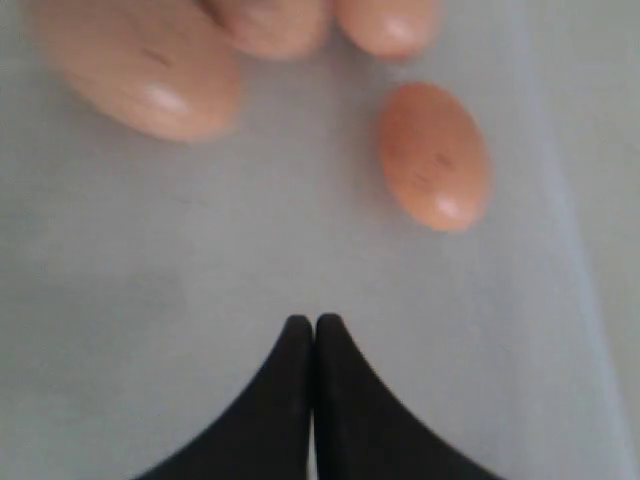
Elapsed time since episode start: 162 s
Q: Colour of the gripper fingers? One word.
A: Black
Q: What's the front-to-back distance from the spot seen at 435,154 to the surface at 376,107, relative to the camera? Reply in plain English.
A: 0.041 m, approximately.
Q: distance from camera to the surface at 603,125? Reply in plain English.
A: I'd say 0.312 m.
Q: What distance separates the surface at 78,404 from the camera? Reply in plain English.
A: I'd estimate 0.165 m.
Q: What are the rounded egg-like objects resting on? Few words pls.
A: a pale grey surface
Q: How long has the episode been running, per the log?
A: The episode has been running for 162 s.
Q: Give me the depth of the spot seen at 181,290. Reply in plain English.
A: The spot seen at 181,290 sits about 0.181 m away.
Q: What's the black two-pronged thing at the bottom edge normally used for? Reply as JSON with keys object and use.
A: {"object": "gripper", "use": "grasping and holding items"}
